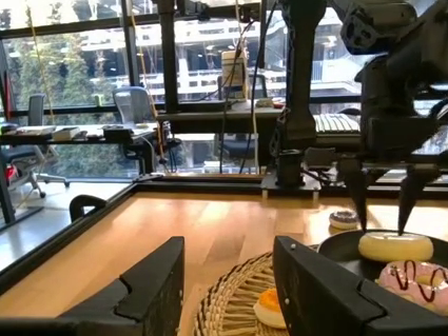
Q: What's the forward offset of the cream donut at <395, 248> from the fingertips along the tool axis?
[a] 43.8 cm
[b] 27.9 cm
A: b
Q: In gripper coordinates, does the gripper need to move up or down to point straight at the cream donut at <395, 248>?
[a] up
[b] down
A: b
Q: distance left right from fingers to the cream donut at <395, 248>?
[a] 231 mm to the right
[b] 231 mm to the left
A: a
